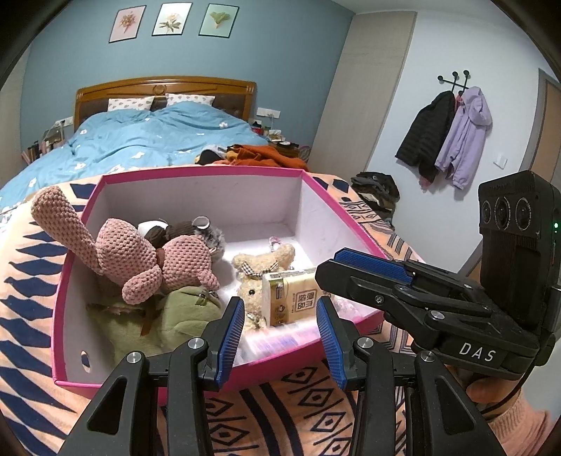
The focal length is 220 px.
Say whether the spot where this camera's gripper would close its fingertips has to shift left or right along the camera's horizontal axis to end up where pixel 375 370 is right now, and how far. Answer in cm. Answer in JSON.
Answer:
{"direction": "right", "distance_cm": 3.2}

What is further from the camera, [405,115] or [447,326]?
[405,115]

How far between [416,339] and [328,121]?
240.2 cm

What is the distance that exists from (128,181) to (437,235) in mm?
1593

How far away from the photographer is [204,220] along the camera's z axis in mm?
227

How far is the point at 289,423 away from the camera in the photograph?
0.508 ft

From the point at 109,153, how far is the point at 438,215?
1.911 metres

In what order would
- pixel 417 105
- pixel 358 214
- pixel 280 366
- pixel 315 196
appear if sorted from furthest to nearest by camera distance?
pixel 417 105
pixel 358 214
pixel 315 196
pixel 280 366

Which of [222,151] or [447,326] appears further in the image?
[222,151]

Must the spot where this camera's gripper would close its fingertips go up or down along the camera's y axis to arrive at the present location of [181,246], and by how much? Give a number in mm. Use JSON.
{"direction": "up", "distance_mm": 35}

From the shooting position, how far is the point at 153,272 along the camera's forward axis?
15.1 cm

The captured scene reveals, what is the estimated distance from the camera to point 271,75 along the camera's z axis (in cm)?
160.5

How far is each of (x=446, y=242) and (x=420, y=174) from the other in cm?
48.4

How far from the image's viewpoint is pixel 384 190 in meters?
1.380

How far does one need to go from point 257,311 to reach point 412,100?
70.65 inches

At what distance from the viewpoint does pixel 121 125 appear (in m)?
1.034

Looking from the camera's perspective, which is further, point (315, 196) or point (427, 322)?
point (315, 196)

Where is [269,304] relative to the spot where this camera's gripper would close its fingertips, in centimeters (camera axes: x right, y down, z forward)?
(-1.1, 1.6, 5.5)

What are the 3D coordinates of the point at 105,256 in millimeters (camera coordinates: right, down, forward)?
(-135, 7, 124)

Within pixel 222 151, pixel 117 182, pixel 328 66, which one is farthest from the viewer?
pixel 328 66

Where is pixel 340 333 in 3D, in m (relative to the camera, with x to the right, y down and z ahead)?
(0.025, 0.037, 0.085)

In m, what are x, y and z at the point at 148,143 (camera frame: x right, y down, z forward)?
(-0.672, -0.524, 0.846)

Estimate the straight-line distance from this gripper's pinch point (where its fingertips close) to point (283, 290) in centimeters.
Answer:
5.4

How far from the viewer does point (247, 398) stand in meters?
0.166

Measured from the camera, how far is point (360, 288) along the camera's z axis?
10.3 centimetres

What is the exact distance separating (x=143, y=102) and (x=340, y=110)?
1.830m

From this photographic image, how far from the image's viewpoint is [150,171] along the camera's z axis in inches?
8.54
